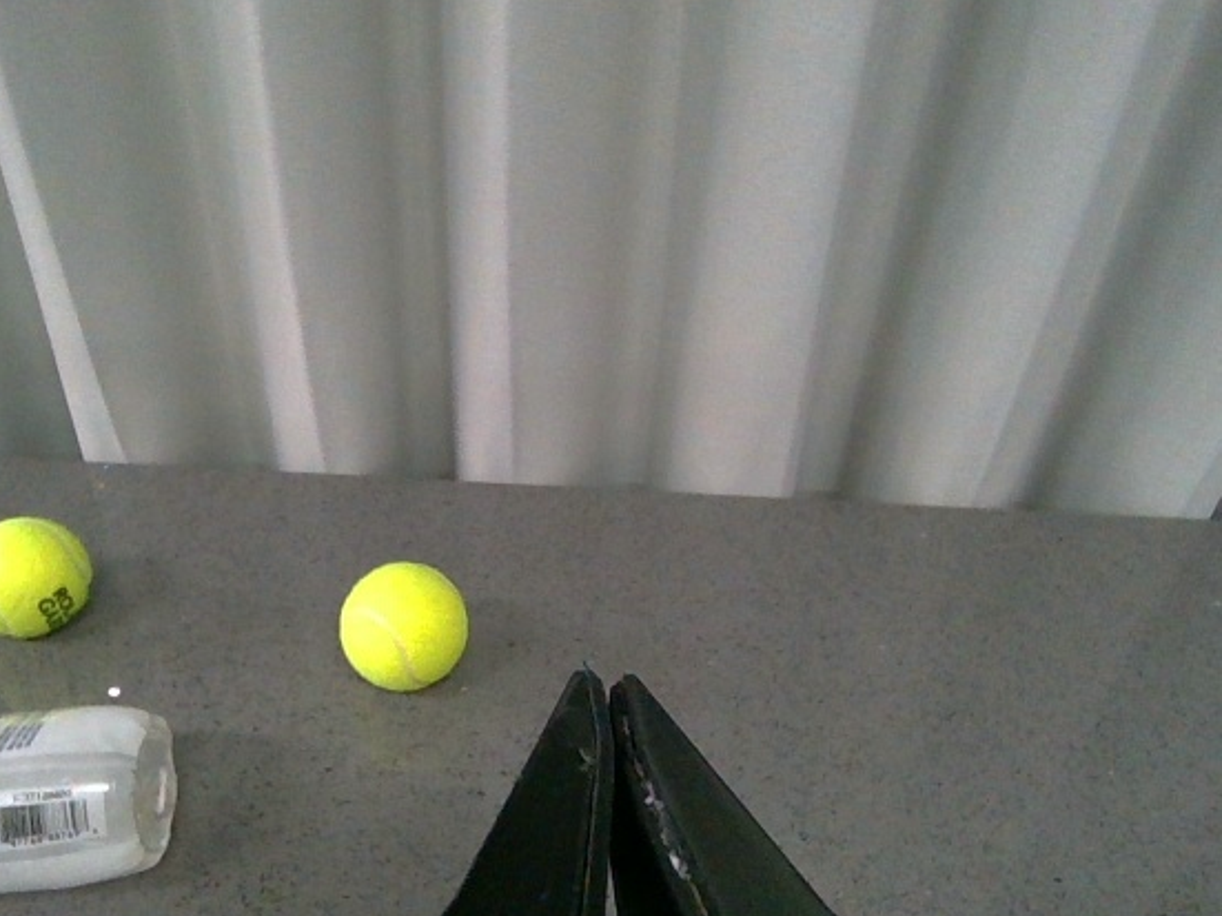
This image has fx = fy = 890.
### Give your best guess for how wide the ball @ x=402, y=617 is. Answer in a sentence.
Edge to edge, the ball @ x=402, y=617 spans 2.6 in.

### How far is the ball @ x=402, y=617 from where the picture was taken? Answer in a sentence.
Seen from the camera, the ball @ x=402, y=617 lies at a depth of 17.7 in.

